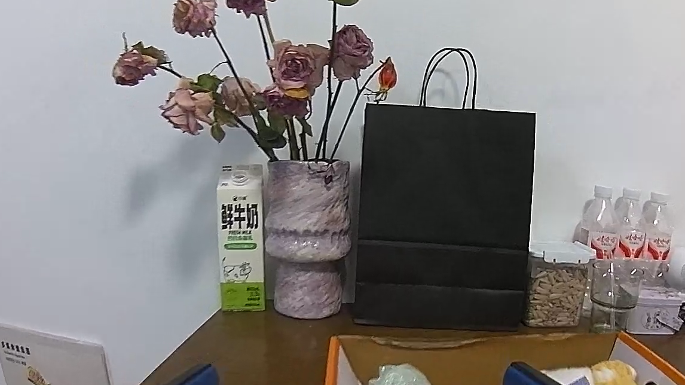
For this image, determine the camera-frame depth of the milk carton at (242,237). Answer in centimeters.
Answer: About 69.0 centimeters from the camera.
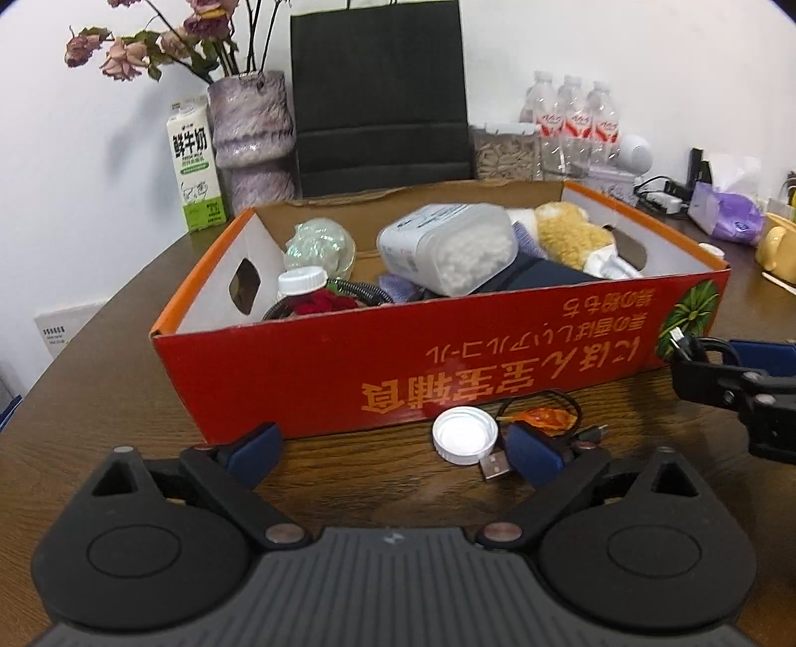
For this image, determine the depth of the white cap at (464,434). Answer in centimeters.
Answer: About 16.5 centimeters from the camera.
